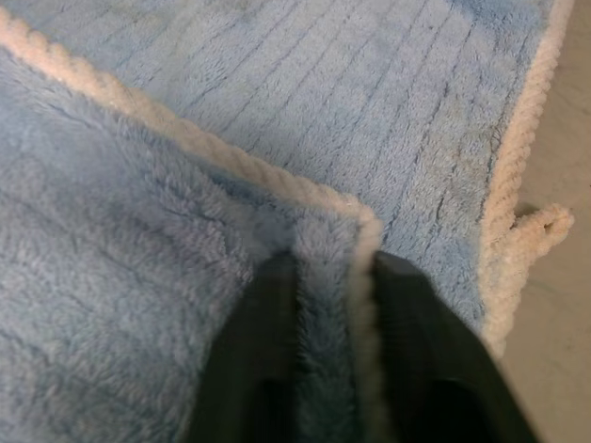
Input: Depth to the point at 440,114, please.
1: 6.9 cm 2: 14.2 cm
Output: 2
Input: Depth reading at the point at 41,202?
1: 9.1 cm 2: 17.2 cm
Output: 1
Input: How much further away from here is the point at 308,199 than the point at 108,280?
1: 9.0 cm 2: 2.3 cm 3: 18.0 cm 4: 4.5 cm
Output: 2
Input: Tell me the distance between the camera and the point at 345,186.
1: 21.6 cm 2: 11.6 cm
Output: 2
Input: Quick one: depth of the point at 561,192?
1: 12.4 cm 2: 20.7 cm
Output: 1
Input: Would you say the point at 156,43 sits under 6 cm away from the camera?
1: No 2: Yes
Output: 1
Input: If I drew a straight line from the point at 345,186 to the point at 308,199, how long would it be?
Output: 1.5 cm
